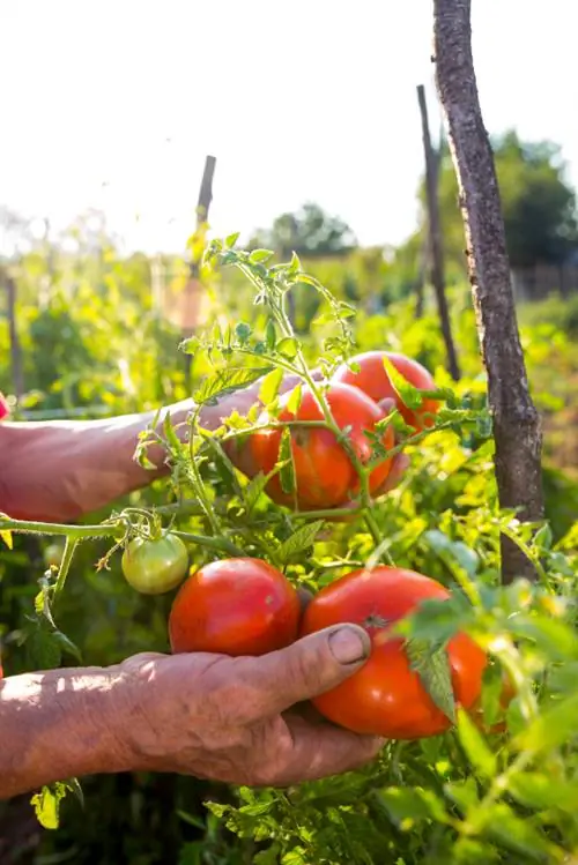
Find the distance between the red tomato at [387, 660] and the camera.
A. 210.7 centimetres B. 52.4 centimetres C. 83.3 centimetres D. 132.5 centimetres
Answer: C.
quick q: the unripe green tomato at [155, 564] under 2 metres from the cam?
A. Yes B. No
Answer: A.
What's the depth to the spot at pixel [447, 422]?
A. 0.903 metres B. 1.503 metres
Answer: A.
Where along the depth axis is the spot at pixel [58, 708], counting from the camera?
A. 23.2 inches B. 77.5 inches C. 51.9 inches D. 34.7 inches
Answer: D.
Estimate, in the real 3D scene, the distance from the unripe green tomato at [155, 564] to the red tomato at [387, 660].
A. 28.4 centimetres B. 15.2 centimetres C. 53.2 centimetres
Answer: B.
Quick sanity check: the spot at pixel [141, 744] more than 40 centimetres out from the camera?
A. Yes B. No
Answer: A.
